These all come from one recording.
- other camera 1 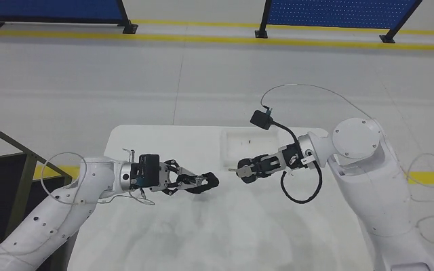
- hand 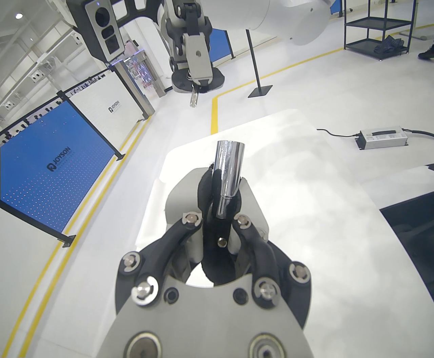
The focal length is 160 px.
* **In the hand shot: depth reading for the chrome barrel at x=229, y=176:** 0.11 m.
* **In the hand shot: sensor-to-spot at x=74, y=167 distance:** 2.01 m.
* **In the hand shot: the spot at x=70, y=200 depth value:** 1.87 m.
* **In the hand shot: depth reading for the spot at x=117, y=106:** 2.99 m.
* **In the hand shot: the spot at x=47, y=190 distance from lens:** 1.67 m.
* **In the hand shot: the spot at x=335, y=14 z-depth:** 3.27 m.
